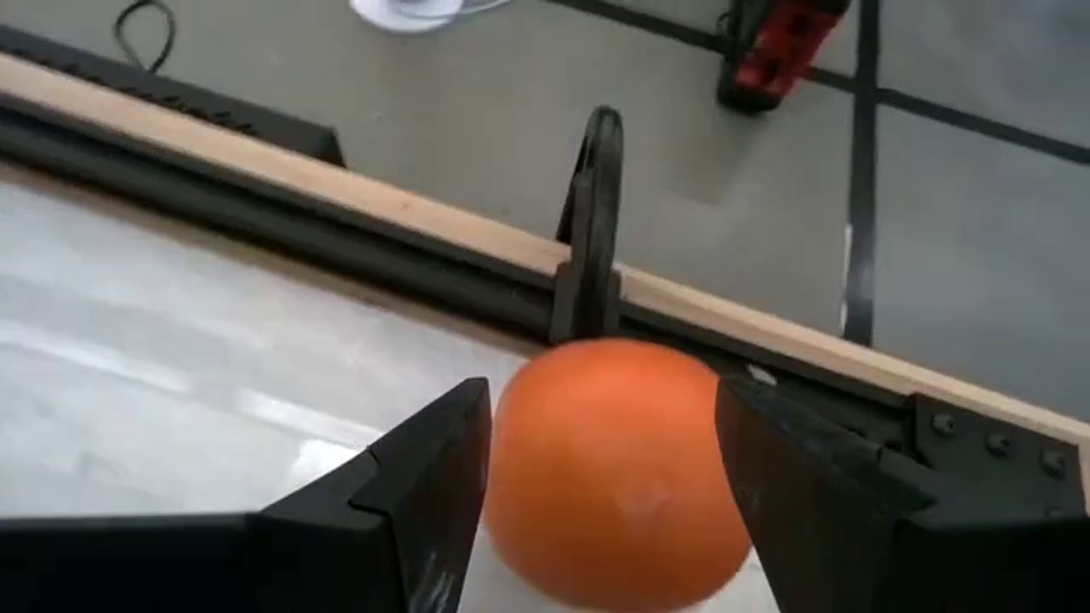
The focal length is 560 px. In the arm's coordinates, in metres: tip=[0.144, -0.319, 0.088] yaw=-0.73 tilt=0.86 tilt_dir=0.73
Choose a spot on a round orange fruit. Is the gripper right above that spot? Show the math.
Round orange fruit: at (615, 460)
Spot straight below the gripper: (580, 440)
Gap right in the picture ≈ 0.007 m
Gap up in the picture ≈ -0.005 m
Picture right, in the arm's axes = (cos(yaw), sin(yaw)) = (cos(-0.73), sin(-0.73)) = (0.745, -0.667)
Picture up, in the arm's axes = (-sin(yaw), cos(yaw)) = (0.667, 0.745)
Move = gap right · picture right + gap up · picture up = 0.007 · (0.745, -0.667) + (-0.005) · (0.667, 0.745) = (0.002, -0.008) m
New position = tip + move = (0.144, -0.319) + (0.002, -0.008) = (0.146, -0.327) m
Distance to move = √(0.002² + (-0.008)²) = 0.008 m
Lined up (within 0.02 m)? 0.008 < 0.02, so yes
